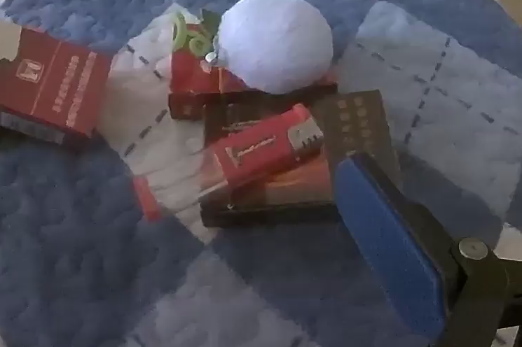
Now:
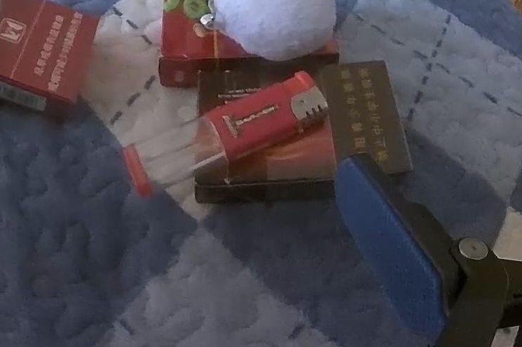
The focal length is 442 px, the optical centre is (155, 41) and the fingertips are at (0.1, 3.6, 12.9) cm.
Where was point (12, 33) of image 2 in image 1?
[32, 73]
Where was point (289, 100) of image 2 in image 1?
[286, 131]
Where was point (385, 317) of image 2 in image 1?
[380, 331]
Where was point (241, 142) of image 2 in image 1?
[242, 171]
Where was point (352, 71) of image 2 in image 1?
[348, 100]
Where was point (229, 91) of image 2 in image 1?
[232, 124]
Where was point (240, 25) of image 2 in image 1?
[241, 62]
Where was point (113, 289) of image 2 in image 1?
[126, 307]
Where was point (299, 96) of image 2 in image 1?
[296, 127]
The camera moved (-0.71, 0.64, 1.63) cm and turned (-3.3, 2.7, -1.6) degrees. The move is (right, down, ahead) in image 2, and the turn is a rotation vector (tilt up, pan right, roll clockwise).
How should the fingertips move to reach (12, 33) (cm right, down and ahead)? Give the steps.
Match in image 1: (32, 73)
Lens distortion: too large to triangulate
Depth by eye: about 22.1 cm
Right of the camera: about -7.4 cm
Down from the camera: about -0.4 cm
Offset = (right, down, depth) - fingertips = (-7.4, -0.4, 22.1) - (0.1, 3.6, 12.9) = (-7.5, -4.0, 9.2) cm
Would closing now pinch that exact spot? no
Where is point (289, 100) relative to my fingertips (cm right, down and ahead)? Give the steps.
Match in image 1: (286, 131)
Lens distortion: small
With the camera's turn undone = (286, 131) rotated by (3.3, -2.7, 1.6) degrees = (260, 107)
Parallax in x = 260 - 289 = -29 px
Pixels from centre = 260 - 155 = 105 px
Depth = (focal length * move right - pixels from centre * move ahead) / parallax = (442 * (-0.71) - 105 * 1.63) / (-29) = (-313.82 - 171.15) / (-29) = -484.97 / (-29) = 16.7 cm
Right of the camera: about 5.3 cm
Down from the camera: about 2.3 cm
Offset = (right, down, depth) - fingertips = (5.3, 2.3, 16.7) - (0.1, 3.6, 12.9) = (5.2, -1.3, 3.8) cm
Would closing now pinch that exact spot? no
